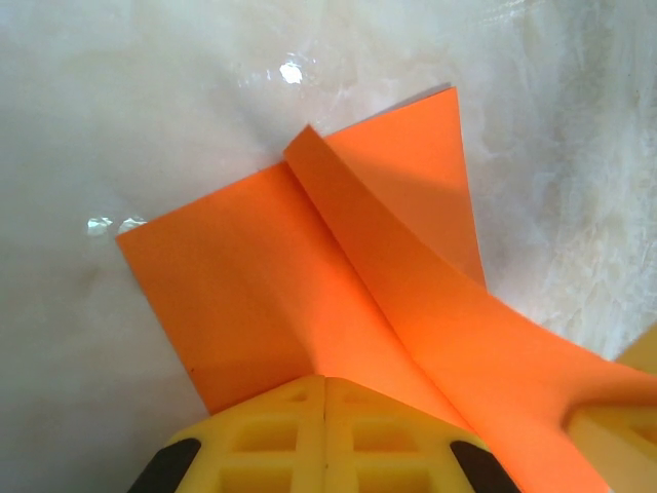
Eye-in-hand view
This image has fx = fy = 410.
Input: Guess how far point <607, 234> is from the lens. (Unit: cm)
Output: 21.6 cm
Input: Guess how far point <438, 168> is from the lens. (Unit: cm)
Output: 11.4 cm
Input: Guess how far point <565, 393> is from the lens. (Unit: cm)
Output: 8.5 cm
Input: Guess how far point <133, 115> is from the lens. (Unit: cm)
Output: 6.4 cm
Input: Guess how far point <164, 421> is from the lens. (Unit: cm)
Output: 7.3 cm
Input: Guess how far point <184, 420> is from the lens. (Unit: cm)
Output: 7.5 cm
